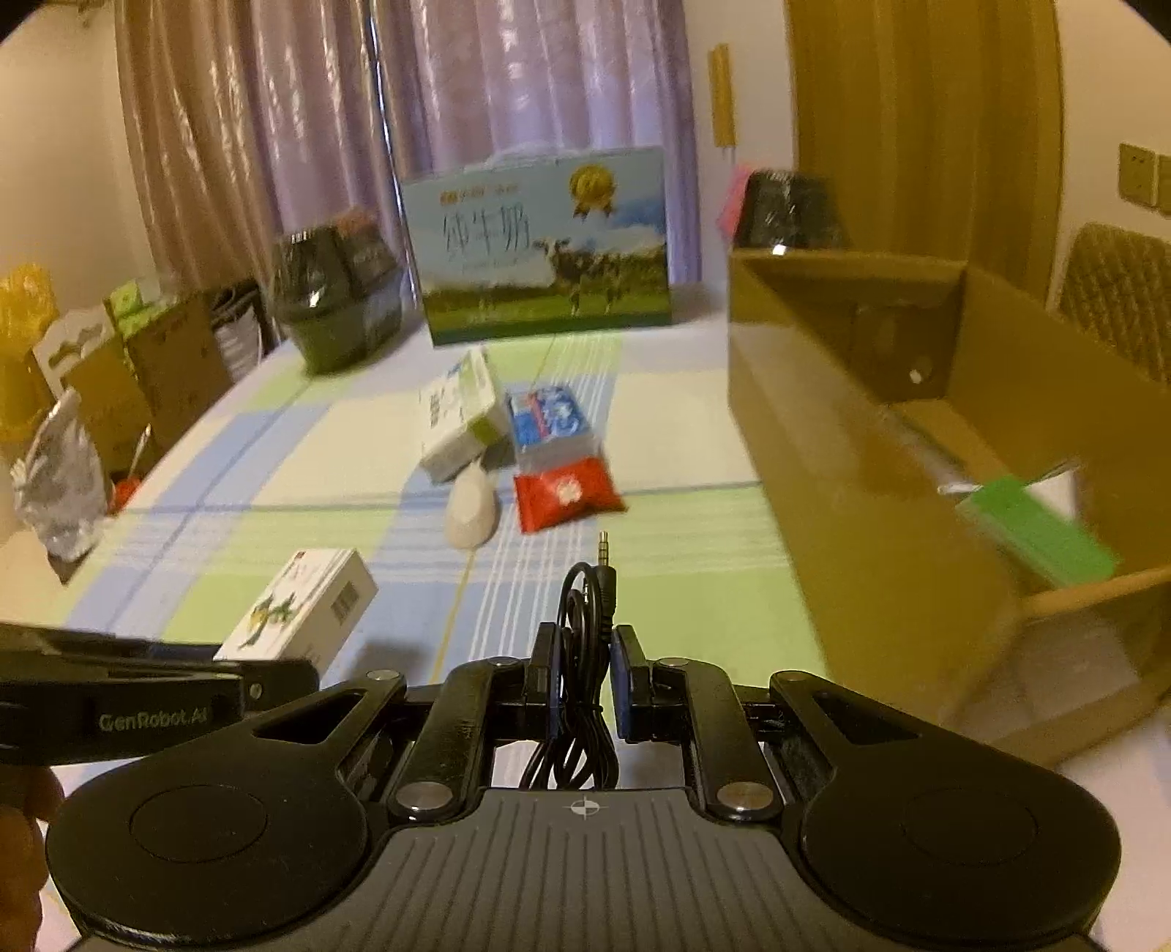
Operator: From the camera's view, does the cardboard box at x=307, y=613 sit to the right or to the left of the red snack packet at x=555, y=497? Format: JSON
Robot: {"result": "left"}
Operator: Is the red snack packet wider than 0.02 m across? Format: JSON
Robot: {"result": true}
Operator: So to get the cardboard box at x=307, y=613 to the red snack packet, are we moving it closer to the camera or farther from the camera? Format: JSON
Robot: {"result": "farther"}
